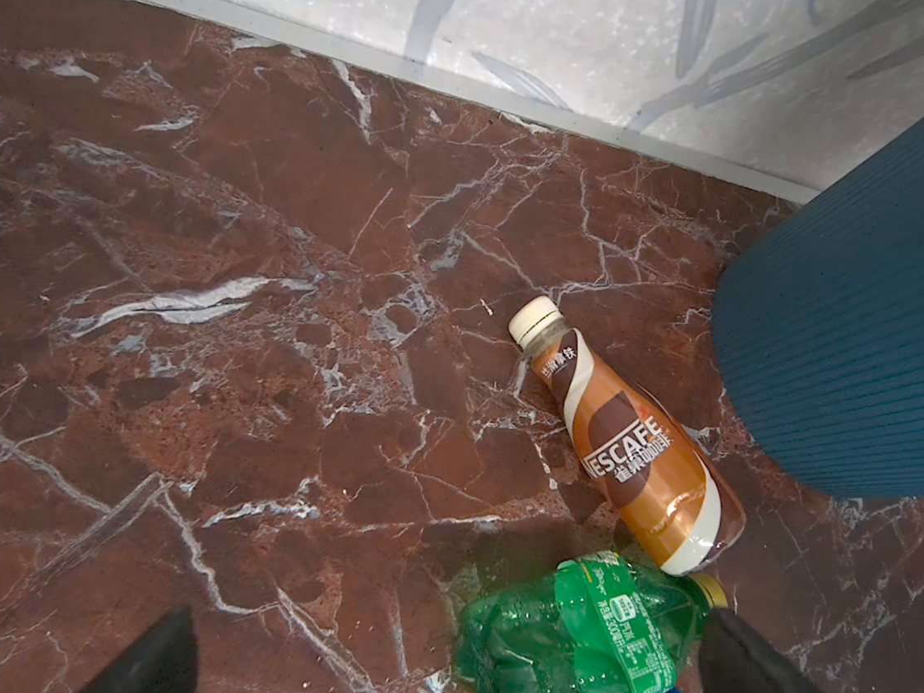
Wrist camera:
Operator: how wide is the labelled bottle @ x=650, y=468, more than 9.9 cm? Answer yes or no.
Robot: no
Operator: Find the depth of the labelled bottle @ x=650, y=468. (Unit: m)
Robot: 0.303
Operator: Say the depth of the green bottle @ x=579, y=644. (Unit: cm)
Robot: 27.7
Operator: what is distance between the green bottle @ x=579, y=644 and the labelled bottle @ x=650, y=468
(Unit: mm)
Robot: 92
